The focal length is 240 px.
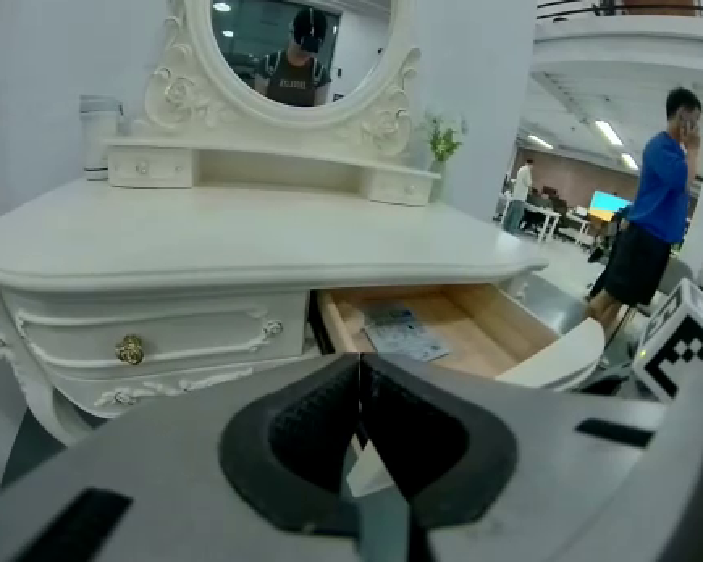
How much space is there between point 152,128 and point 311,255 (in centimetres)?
49.2

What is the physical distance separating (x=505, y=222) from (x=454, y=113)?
5122 mm

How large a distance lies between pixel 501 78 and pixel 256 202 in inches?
37.06

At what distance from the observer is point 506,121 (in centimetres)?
70.3

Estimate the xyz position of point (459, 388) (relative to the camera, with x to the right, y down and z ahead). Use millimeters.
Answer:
(36, 38, 79)

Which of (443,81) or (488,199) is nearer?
(443,81)

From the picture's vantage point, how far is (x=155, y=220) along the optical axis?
0.264 m

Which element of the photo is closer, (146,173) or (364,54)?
(146,173)

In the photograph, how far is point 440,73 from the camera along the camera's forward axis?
51.2cm

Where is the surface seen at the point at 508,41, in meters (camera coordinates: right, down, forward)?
(0.586, -0.841, 0.513)

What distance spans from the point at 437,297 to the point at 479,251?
0.491 ft

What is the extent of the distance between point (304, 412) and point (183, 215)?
33.3 cm

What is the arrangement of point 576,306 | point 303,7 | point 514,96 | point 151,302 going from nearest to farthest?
point 151,302
point 303,7
point 514,96
point 576,306

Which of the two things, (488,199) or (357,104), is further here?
(488,199)

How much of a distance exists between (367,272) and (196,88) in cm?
52.6

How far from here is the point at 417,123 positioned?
0.563 meters

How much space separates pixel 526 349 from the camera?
35.3 cm

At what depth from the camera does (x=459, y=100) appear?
0.583 meters

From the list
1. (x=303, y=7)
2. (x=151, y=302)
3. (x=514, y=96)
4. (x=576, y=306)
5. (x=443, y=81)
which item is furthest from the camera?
(x=576, y=306)

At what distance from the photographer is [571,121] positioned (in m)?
2.687

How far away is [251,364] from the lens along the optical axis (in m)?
0.307

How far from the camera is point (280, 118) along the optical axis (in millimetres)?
455

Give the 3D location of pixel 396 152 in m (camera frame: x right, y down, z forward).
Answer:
(0.126, -0.349, 0.595)
